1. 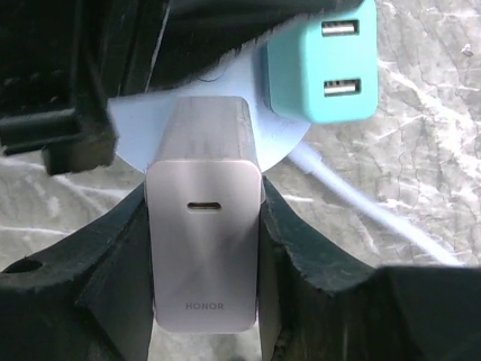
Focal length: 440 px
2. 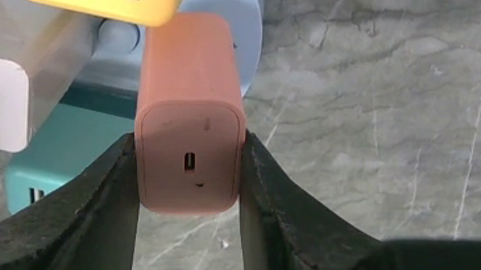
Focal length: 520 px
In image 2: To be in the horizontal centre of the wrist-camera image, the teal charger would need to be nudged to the right.
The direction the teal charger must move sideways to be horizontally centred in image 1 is left.
